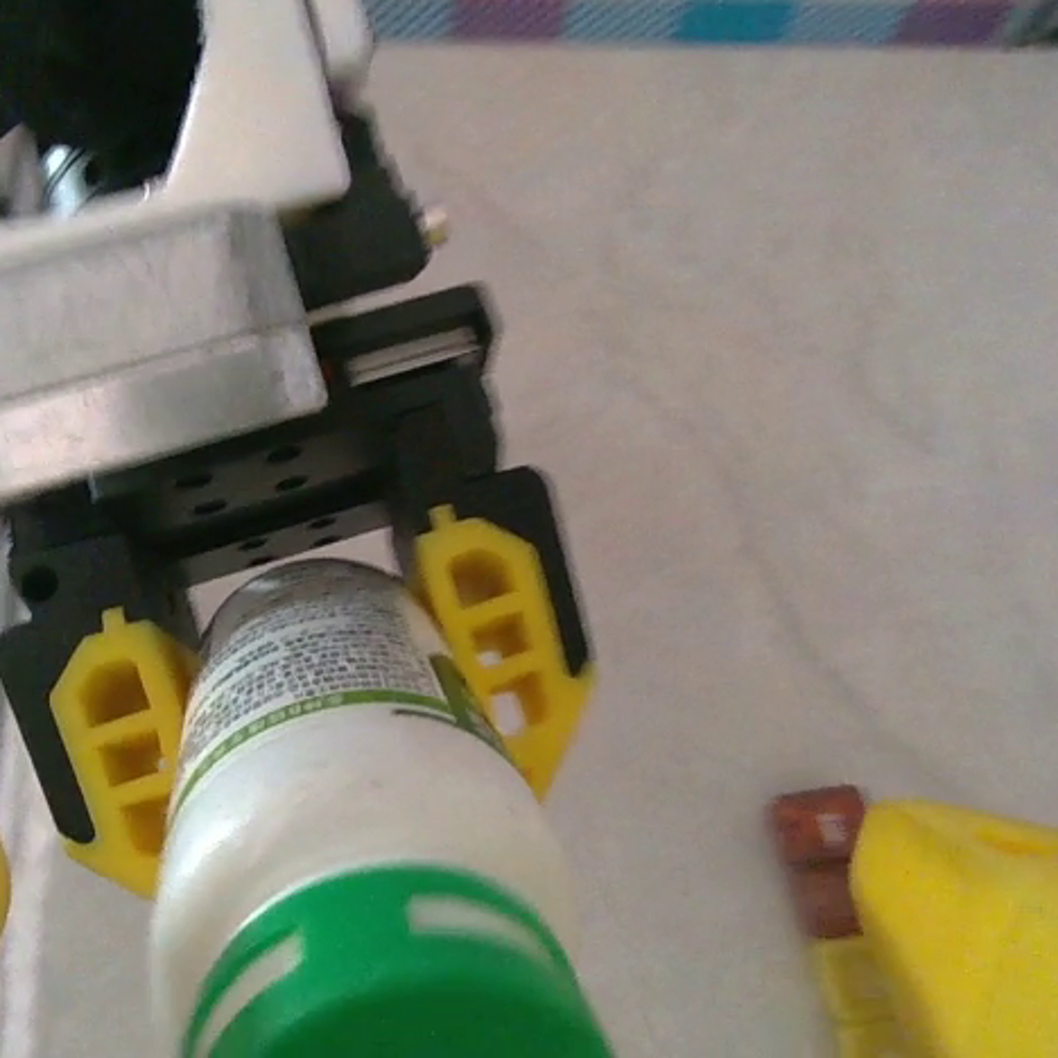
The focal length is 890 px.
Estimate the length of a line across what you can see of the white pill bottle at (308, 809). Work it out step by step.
True size ≈ 4.3 cm
Endpoints: (170, 809), (541, 809)
Apparent size = 541 - 170 = 371 px
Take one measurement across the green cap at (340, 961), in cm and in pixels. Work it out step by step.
True size ≈ 3.3 cm
Endpoints: (218, 961), (566, 961)
Apparent size = 566 - 218 = 348 px
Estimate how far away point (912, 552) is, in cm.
45.2
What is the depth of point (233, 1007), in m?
0.077
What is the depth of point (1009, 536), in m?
0.459
